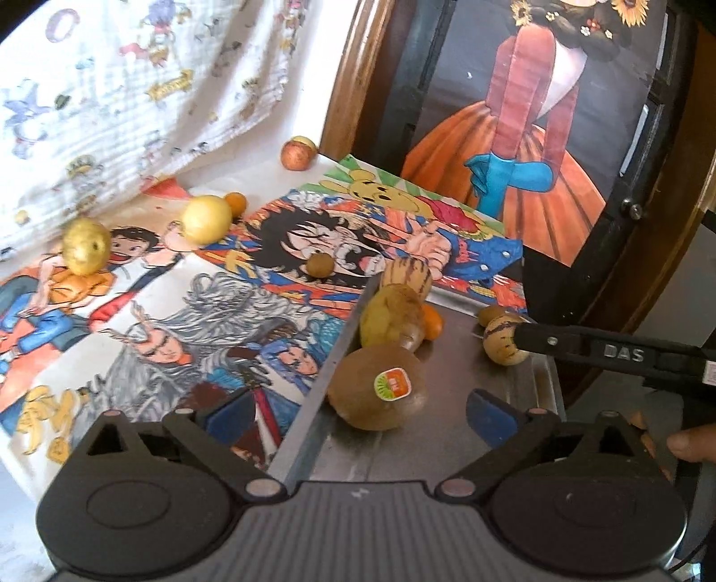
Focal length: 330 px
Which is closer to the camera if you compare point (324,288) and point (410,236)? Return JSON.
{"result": "point (324,288)"}
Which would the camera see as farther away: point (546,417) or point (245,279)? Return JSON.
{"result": "point (245,279)"}
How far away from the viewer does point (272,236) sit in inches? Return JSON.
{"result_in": 14.5}
